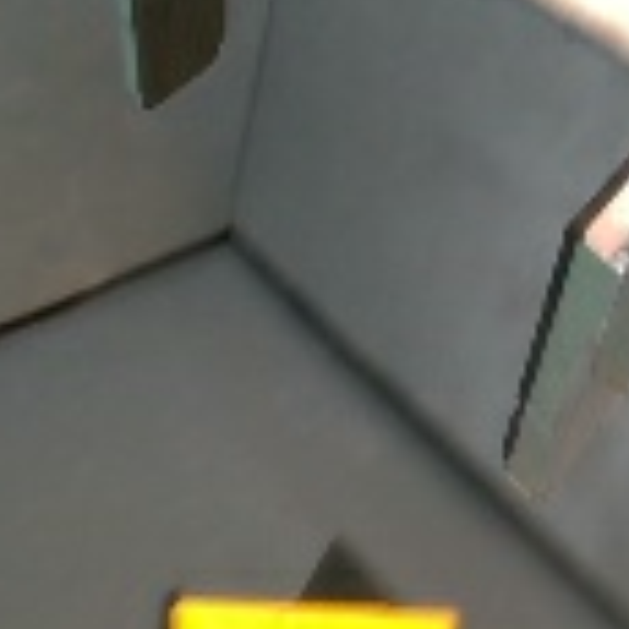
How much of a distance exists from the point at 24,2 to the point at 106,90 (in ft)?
0.192

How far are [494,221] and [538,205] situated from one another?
0.084 feet

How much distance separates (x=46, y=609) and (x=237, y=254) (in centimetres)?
25.5

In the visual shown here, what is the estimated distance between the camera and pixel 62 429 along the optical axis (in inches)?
17.07

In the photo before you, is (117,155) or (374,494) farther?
(117,155)

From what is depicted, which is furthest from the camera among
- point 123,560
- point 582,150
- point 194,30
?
point 582,150

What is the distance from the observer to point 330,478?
1.499 ft

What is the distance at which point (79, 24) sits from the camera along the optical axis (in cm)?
51.1

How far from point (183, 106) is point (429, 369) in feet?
0.664

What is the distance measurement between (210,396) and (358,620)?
0.235 m

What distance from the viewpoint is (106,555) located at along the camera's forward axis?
38.8 cm

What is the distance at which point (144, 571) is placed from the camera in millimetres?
388

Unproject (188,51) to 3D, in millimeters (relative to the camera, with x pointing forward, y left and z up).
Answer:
(156, 23, 35)

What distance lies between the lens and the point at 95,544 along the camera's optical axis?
1.284 feet

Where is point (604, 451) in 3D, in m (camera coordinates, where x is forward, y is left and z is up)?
(0.454, -0.153, -0.055)

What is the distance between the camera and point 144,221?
528mm

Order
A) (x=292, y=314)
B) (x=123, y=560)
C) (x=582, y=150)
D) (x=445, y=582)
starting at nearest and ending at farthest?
(x=123, y=560)
(x=445, y=582)
(x=582, y=150)
(x=292, y=314)

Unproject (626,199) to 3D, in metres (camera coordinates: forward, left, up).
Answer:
(0.106, -0.038, 0.010)

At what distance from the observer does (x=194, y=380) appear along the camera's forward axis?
48.2 cm

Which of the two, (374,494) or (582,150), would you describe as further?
(582,150)

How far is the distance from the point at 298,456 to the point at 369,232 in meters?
0.130

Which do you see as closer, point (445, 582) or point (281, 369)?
point (445, 582)

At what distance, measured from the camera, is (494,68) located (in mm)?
540
